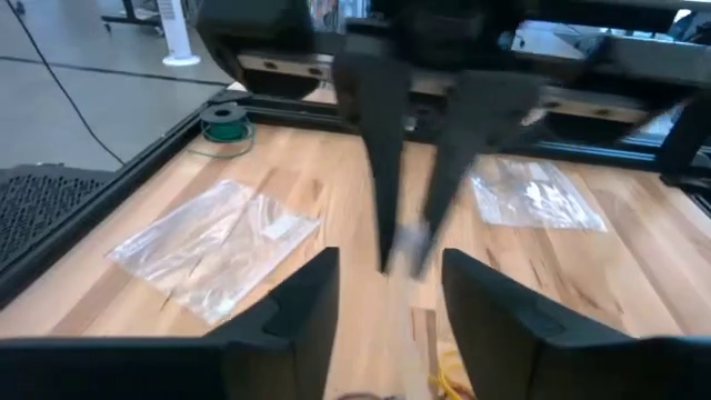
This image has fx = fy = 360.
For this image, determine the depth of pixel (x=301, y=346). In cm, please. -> 6.3 centimeters
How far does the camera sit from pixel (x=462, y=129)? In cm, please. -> 13.5 centimeters
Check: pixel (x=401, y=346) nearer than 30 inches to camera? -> yep
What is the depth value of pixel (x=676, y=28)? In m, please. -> 0.766 meters
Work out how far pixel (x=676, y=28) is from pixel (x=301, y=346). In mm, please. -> 1065 millimeters
